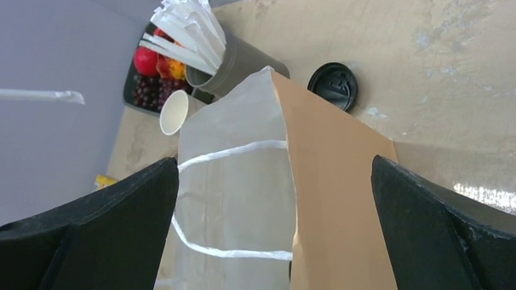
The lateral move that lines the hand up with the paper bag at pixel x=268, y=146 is 5 mm left.
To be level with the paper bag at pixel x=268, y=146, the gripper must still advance 66 mm.
